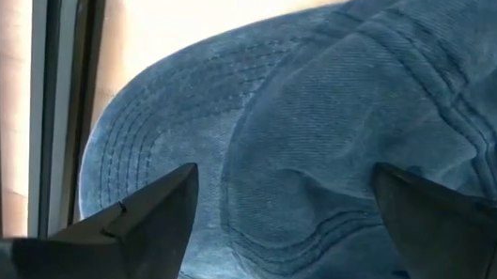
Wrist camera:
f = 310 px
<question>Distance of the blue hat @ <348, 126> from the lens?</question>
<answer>105 millimetres</answer>
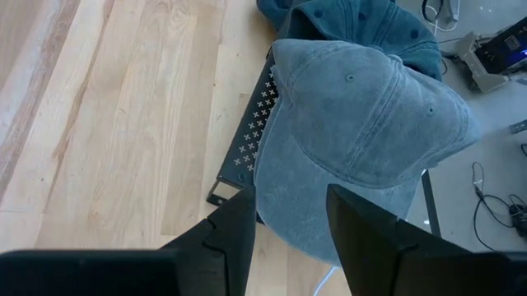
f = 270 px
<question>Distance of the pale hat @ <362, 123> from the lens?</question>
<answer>219 millimetres</answer>
